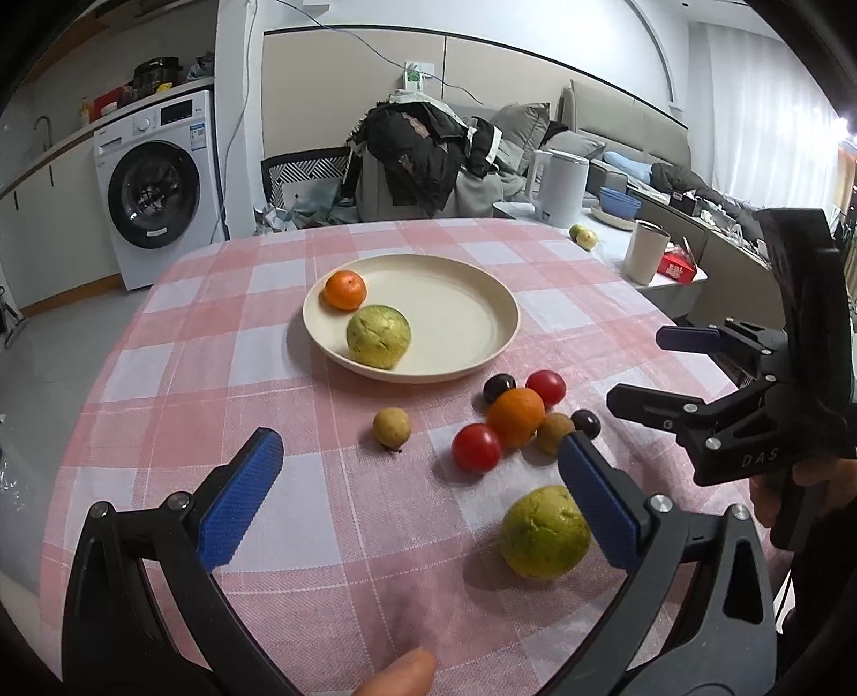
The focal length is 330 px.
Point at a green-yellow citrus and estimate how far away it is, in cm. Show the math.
Pixel: (379, 338)
Endpoints: (347, 326), (408, 346)
Span in the image = sqrt((408 - 347)**2 + (346 - 326)**2) = 64 px
Actual span ~ 5.6 cm
Depth = focal length * actual span / span in the image = 330 * 5.6 / 64 = 28.9 cm
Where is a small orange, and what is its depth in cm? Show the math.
Pixel: (346, 289)
Endpoints: (333, 307), (357, 274)
Span in the image = sqrt((357 - 333)**2 + (307 - 274)**2) = 41 px
Actual span ~ 4.8 cm
Depth = focal length * actual span / span in the image = 330 * 4.8 / 41 = 38.6 cm
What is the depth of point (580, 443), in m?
0.099
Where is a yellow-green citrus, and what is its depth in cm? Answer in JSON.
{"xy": [545, 531], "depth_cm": 14.3}
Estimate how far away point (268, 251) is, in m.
0.520
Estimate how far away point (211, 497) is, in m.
0.067
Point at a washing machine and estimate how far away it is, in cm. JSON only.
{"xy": [156, 188], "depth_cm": 117.5}
